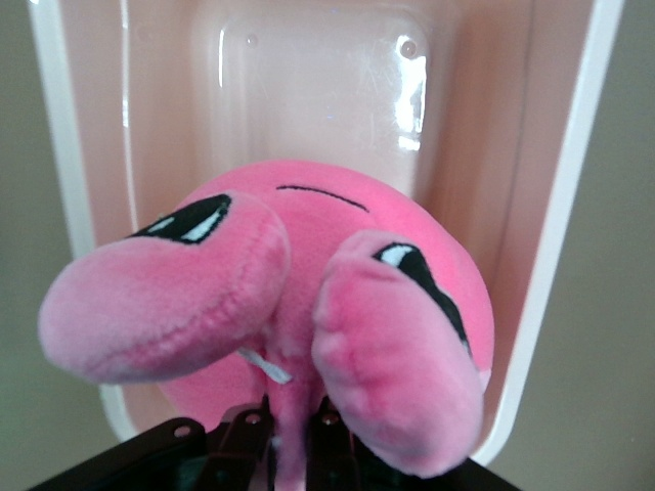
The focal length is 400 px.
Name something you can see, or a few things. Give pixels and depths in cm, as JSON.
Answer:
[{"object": "box", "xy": [520, 225], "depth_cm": 21.3}, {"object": "toy", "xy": [298, 306], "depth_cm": 11.8}]

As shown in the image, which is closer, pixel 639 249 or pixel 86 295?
pixel 86 295

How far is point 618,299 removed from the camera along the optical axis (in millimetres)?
367

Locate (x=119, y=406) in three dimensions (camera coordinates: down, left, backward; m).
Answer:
(0.097, 0.129, -0.240)

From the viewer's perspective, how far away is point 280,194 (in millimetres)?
138

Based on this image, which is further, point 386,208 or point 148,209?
point 148,209

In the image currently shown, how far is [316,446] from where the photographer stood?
10.5 centimetres

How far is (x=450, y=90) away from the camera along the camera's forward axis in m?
0.30

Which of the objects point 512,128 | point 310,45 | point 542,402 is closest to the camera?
point 512,128

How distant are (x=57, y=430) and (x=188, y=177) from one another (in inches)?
12.68

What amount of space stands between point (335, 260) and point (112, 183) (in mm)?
175

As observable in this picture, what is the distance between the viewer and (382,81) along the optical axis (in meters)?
0.30

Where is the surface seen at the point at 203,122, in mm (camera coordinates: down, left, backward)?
(-97, 98, -305)

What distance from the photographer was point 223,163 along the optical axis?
1.046 ft

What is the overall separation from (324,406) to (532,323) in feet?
0.47

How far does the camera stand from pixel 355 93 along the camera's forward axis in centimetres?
30.3

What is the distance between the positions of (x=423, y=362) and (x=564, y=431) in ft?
1.45

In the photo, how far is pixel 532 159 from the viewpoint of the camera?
204mm
